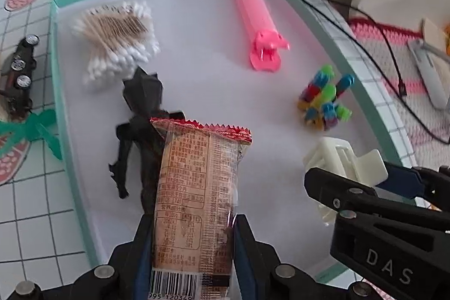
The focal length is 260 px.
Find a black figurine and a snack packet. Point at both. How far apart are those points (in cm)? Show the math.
Black figurine: pixel (137, 122), depth ≈ 15.5 cm
Snack packet: pixel (197, 204), depth ≈ 10.9 cm
Difference in the image plane ≈ 5.3 cm
Depth difference = 15.5 − 10.9 = 4.6 cm
Distance = √(difference in the image plane² + depth difference²) = √(5.3² + 4.6²) = 7.0 cm
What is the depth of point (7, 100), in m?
0.15
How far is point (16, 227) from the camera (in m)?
0.15
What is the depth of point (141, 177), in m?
0.15
